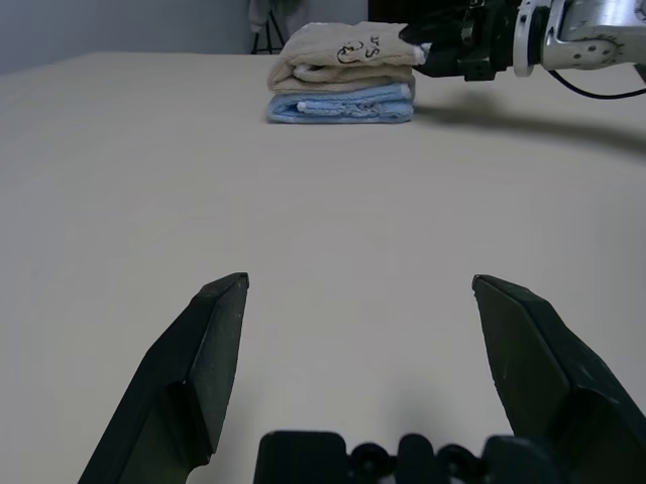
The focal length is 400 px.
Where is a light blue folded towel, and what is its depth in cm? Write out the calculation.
Location: (342, 103)
Endpoints: (268, 103), (412, 103)
Apparent size = 412 - 268 = 144 px
Actual size ≈ 17.9 cm
Distance = focal length · actual size / apparent size = 400 · 17.9 / 144 = 49.7 cm
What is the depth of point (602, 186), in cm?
36.8
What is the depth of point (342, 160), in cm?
42.0
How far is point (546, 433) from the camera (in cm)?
7.9
